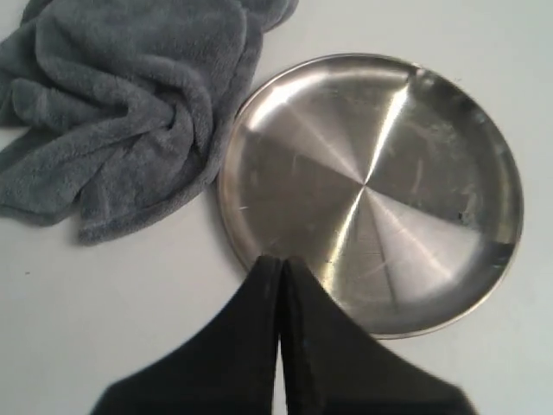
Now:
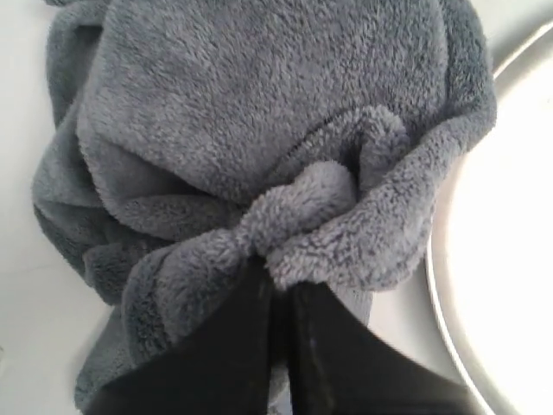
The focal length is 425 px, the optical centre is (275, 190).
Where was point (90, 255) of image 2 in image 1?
[13, 87]
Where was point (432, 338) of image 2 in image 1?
[211, 207]
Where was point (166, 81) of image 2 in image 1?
out of view
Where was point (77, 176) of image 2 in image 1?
[22, 50]
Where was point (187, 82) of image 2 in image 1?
[112, 2]
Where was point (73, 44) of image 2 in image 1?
out of view
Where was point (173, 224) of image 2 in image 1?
[75, 78]
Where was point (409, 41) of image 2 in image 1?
[226, 21]
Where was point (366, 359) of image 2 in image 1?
on the gripper
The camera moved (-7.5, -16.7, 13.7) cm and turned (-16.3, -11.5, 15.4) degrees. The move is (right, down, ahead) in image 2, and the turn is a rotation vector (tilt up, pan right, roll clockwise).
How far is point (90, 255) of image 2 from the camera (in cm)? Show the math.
In image 1: (13, 87)
Lens distortion: small
With the camera's turn undone = (13, 87) rotated by (16.3, 11.5, -15.4) degrees = (69, 31)
Disparity in y = 31 - 255 = -224 px
Pixels from centre = 31 - 190 = -159 px
Depth = (focal length * move down - pixels from centre * move ahead) / disparity = (425 * (-16.7) - (-159) * 13.7) / (-224) = (-7097.5 - (-2178.3)) / (-224) = -4919.2 / (-224) = 22.0 cm
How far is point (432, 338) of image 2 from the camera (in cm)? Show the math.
In image 1: (211, 207)
Lens distortion: small
With the camera's turn undone = (211, 207) rotated by (16.3, 11.5, -15.4) degrees = (286, 91)
Disparity in y = 91 - 338 = -247 px
Pixels from centre = 91 - 190 = -99 px
Depth = (focal length * move down - pixels from centre * move ahead) / disparity = (425 * (-16.7) - (-99) * 13.7) / (-247) = (-7097.5 - (-1356.3)) / (-247) = -5741.2 / (-247) = 23.2 cm
